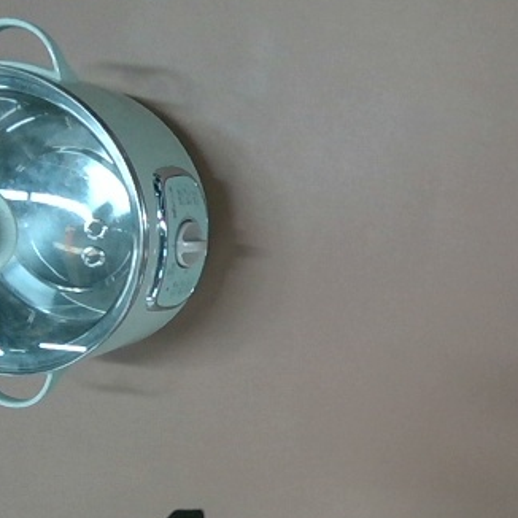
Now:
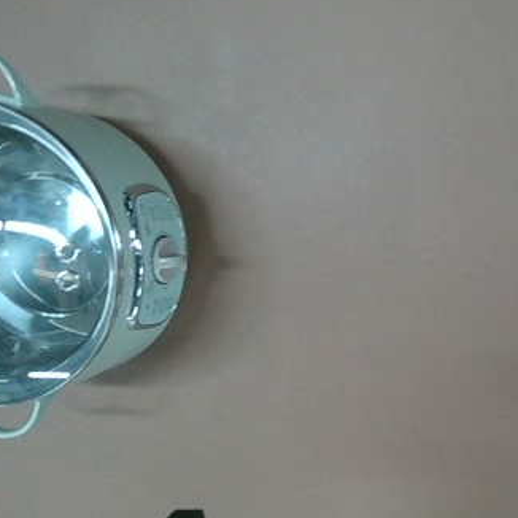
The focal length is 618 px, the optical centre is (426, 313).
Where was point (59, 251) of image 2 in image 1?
[87, 227]
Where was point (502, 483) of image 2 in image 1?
[500, 491]
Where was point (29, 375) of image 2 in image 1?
[42, 347]
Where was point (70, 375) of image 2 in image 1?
[86, 350]
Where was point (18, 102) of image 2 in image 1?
[57, 76]
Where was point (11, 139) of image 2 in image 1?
[46, 111]
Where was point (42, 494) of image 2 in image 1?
[41, 466]
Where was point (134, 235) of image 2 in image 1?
[160, 217]
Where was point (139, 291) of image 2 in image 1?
[160, 273]
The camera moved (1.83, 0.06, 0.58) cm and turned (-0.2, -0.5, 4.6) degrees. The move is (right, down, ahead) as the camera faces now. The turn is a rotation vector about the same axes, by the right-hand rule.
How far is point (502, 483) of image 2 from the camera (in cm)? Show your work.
Same point in image 1: (500, 491)
Lens distortion: small
Without the rotation = (500, 491) rotated by (0.2, 0.5, -4.6) degrees = (519, 482)
Disparity in x = 519 - 502 = 17 px
Pixels from centre = 519 - 426 = 93 px
Depth = (focal length × move right - pixels from centre × move ahead) / disparity = (618 × 1.83 - 93 × 0.58) / 17 = (1130.94 - 53.94) / 17 = 1077 / 17 = 63.4 cm
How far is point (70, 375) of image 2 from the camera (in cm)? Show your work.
Same point in image 1: (86, 350)
Lens distortion: small
Without the rotation = (86, 350) rotated by (0.2, 0.5, -4.6) degrees = (97, 374)
Disparity in x = 97 - 70 = 27 px
Pixels from centre = 97 - 426 = -329 px
Depth = (focal length × move right - pixels from centre × move ahead) / disparity = (618 × 1.83 - (-329) × 0.58) / 27 = (1130.94 - (-190.82)) / 27 = 1321.76 / 27 = 49.0 cm
